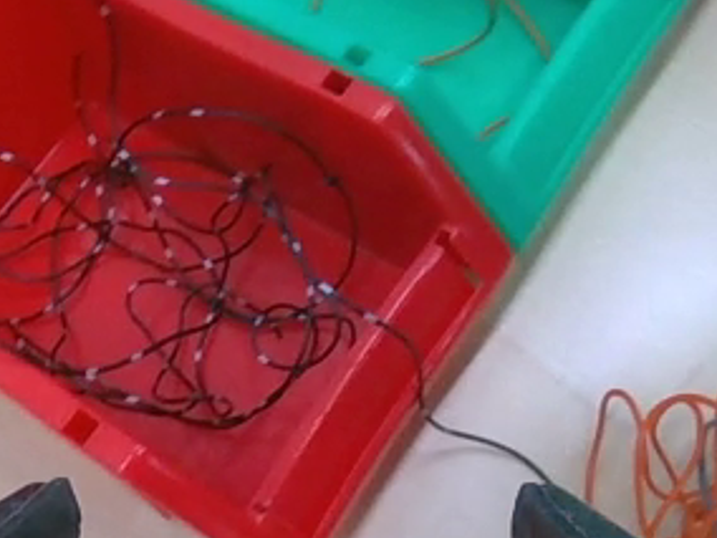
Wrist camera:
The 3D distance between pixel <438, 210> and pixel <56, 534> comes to 164 millimetres.
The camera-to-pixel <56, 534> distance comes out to 138 millimetres.
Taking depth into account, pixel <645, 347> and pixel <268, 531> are 136 millimetres apart.
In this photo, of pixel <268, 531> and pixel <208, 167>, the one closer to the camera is pixel <268, 531>.
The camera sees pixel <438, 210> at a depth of 279 millimetres.
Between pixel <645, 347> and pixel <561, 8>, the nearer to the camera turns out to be pixel <645, 347>.
